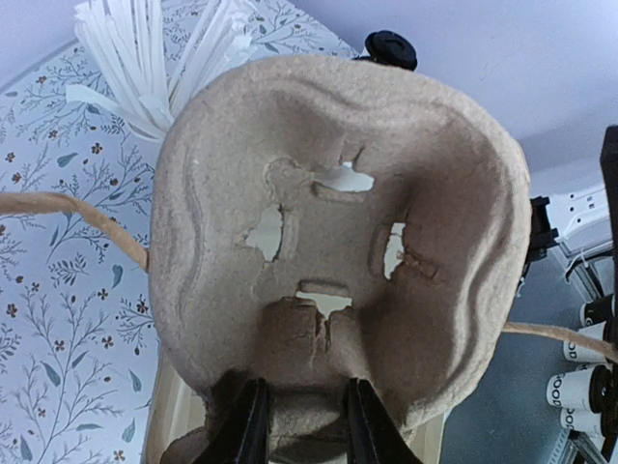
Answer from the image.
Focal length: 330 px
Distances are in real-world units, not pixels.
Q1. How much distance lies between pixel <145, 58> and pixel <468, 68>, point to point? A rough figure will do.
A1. 54 centimeters

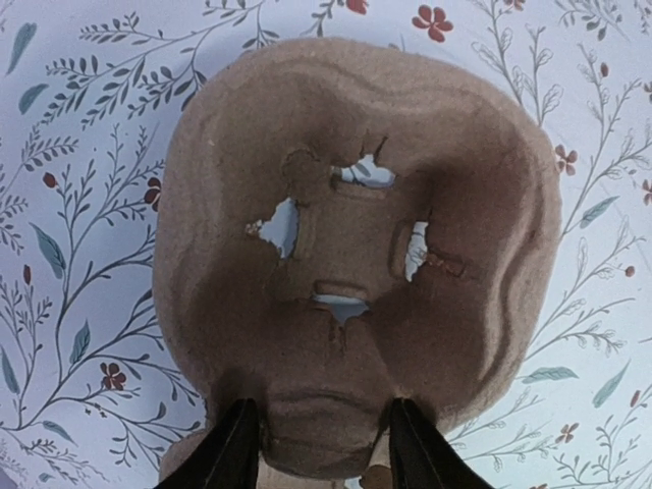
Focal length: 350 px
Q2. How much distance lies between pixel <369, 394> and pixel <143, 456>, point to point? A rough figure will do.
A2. 13 centimeters

